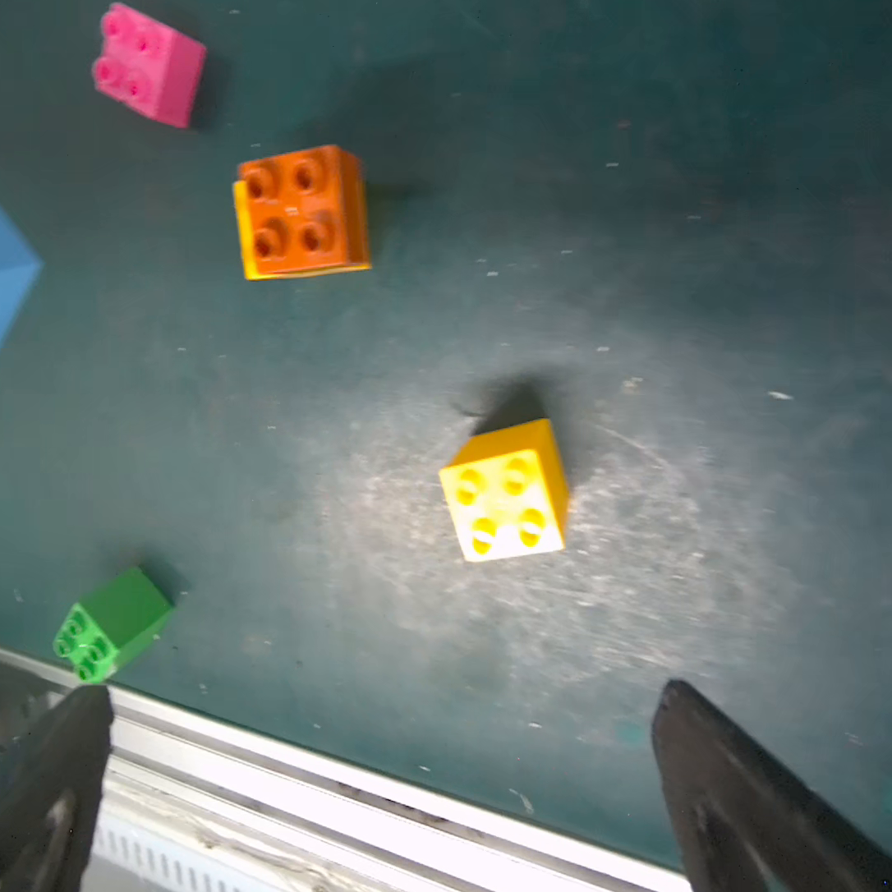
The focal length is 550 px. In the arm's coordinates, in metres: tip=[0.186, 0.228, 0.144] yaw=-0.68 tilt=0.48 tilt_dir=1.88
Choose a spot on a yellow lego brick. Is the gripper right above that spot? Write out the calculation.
Yellow lego brick: at (506, 490)
Spot straight below the gripper: (488, 513)
Gap right in the picture ≈ 0.006 m
Gap up in the picture ≈ 0.009 m
Picture right, in the arm's axes = (cos(yaw), sin(yaw)) = (cos(-0.68), sin(-0.68)) = (0.778, -0.629)
Picture up, in the arm's axes = (-sin(yaw), cos(yaw)) = (0.629, 0.778)
Move = gap right · picture right + gap up · picture up = 0.006 · (0.778, -0.629) + 0.009 · (0.629, 0.778) = (0.010, 0.003) m
New position = tip + move = (0.186, 0.228) + (0.010, 0.003) = (0.196, 0.231) m
Length of the move = √(0.010² + 0.003²) = 0.010 m
Lined up (within 0.02 m)? 0.010 < 0.02, so yes
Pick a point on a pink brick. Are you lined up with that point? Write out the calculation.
Pink brick: at (150, 62)
Spot straight below the gripper: (488, 513)
Gap right in the picture ≈ -0.146 m
Gap up in the picture ≈ 0.148 m
Picture right, in the arm's axes = (cos(yaw), sin(yaw)) = (cos(-0.68), sin(-0.68)) = (0.778, -0.629)
Picture up, in the arm's axes = (-sin(yaw), cos(yaw)) = (0.629, 0.778)
Move = gap right · picture right + gap up · picture up = -0.146 · (0.778, -0.629) + 0.148 · (0.629, 0.778) = (-0.020, 0.207) m
New position = tip + move = (0.186, 0.228) + (-0.020, 0.207) = (0.166, 0.435) m
Length of the move = √((-0.020)² + 0.207²) = 0.208 m
Lined up (within 0.02 m)? 0.208 ≥ 0.02, so no
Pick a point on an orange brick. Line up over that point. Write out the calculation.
Orange brick: at (298, 193)
Spot straight below the gripper: (488, 513)
Gap right in the picture ≈ -0.055 m
Gap up in the picture ≈ 0.092 m
Picture right, in the arm's axes = (cos(yaw), sin(yaw)) = (cos(-0.68), sin(-0.68)) = (0.778, -0.629)
Picture up, in the arm's axes = (-sin(yaw), cos(yaw)) = (0.629, 0.778)
Move = gap right · picture right + gap up · picture up = -0.055 · (0.778, -0.629) + 0.092 · (0.629, 0.778) = (0.015, 0.106) m
New position = tip + move = (0.186, 0.228) + (0.015, 0.106) = (0.201, 0.334) m
Length of the move = √(0.015² + 0.106²) = 0.107 m
Lined up before moving (within 0.02 m)? 0.107 ≥ 0.02, so no
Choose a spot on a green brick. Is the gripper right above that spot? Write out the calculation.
Green brick: at (112, 624)
Spot straight below the gripper: (488, 513)
Gap right in the picture ≈ -0.187 m
Gap up in the picture ≈ -0.090 m
Picture right, in the arm's axes = (cos(yaw), sin(yaw)) = (cos(-0.68), sin(-0.68)) = (0.778, -0.629)
Picture up, in the arm's axes = (-sin(yaw), cos(yaw)) = (0.629, 0.778)
Move = gap right · picture right + gap up · picture up = -0.187 · (0.778, -0.629) + (-0.090) · (0.629, 0.778) = (-0.202, 0.048) m
New position = tip + move = (0.186, 0.228) + (-0.202, 0.048) = (-0.016, 0.276) m
Length of the move = √((-0.202)² + 0.048²) = 0.208 m
Lined up (within 0.02 m)? 0.208 ≥ 0.02, so no
